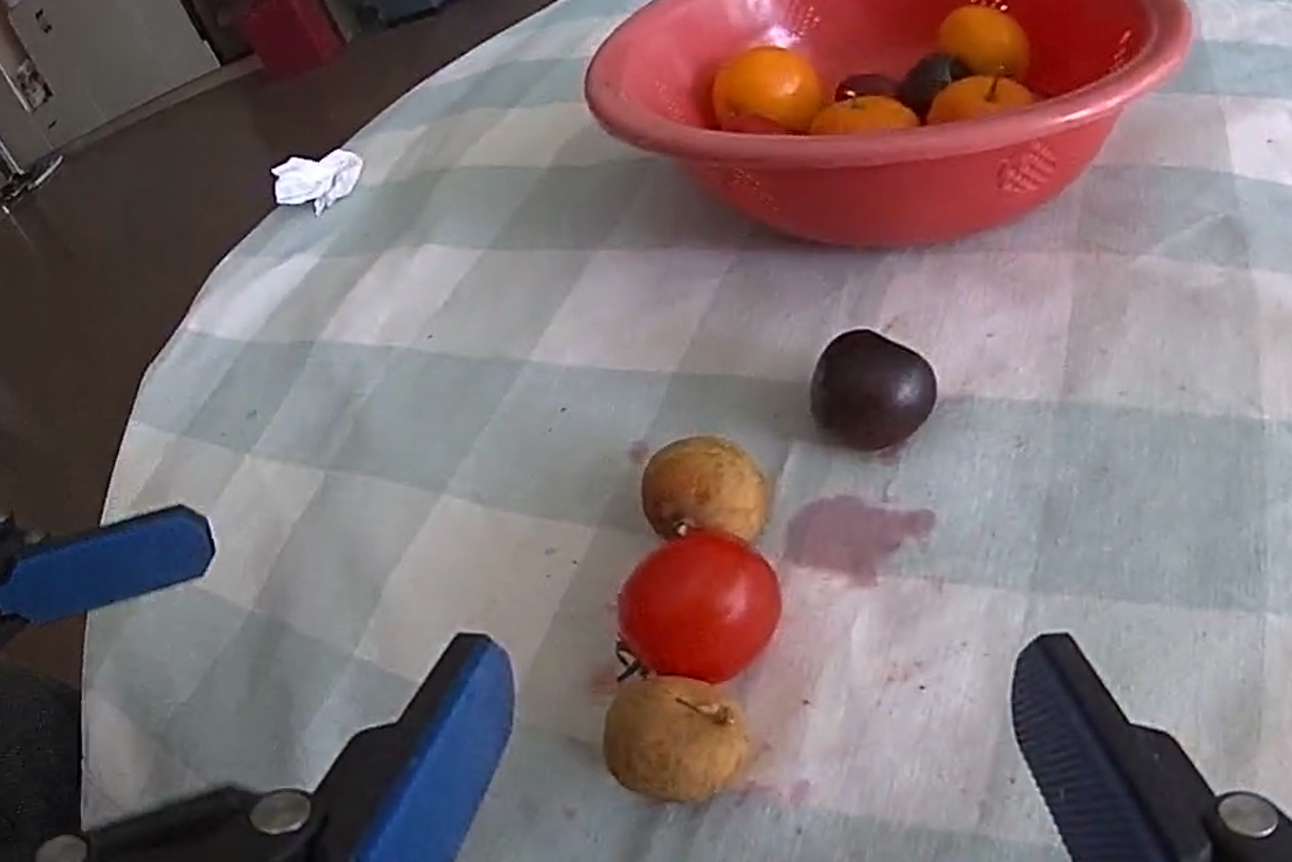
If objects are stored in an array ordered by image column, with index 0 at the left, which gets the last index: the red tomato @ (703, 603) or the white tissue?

the red tomato

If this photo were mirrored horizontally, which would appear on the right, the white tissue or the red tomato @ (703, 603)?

the white tissue

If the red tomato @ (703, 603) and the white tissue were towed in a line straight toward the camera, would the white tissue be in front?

no

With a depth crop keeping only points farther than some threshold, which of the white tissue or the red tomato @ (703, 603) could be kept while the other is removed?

the white tissue

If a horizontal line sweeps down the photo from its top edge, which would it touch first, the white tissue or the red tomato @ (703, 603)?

the white tissue

